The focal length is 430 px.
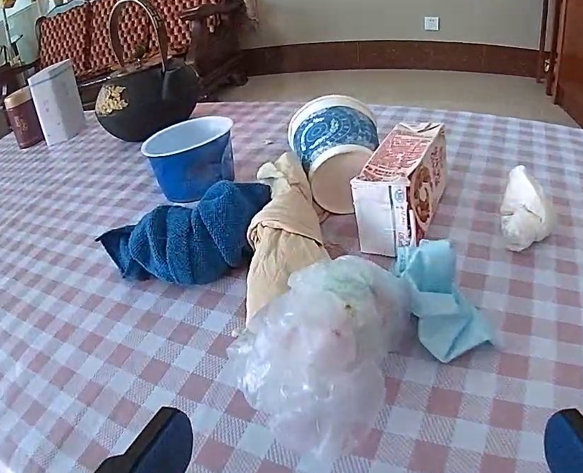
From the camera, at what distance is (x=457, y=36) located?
2.251 m

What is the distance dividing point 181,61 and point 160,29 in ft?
0.247

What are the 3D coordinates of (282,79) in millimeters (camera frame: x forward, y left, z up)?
(2530, 81, 958)

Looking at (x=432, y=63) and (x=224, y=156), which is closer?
(x=224, y=156)

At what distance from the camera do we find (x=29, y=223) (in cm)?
40.8

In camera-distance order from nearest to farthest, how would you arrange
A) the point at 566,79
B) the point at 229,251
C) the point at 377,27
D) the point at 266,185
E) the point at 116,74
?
the point at 229,251
the point at 266,185
the point at 116,74
the point at 566,79
the point at 377,27

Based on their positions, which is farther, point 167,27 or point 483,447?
point 167,27

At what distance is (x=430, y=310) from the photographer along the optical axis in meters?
0.180

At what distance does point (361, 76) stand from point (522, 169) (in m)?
2.336

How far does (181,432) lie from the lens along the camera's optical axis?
104 mm

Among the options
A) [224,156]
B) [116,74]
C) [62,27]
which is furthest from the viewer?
[62,27]

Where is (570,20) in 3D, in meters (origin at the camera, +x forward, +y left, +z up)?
(1.520, -1.221, 1.064)

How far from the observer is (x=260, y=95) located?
88.87 inches

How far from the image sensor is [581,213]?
0.889ft

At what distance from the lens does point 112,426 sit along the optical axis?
0.615 ft

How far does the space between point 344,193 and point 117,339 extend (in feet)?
0.576

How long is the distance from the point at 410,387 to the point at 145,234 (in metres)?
0.183

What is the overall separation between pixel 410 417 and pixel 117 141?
545 millimetres

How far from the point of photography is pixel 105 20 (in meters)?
2.462

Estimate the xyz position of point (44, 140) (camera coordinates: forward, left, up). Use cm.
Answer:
(68.8, 45.7, 18.5)

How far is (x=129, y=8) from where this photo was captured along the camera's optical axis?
2382mm

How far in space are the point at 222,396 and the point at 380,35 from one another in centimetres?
259.0

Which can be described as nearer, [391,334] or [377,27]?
[391,334]
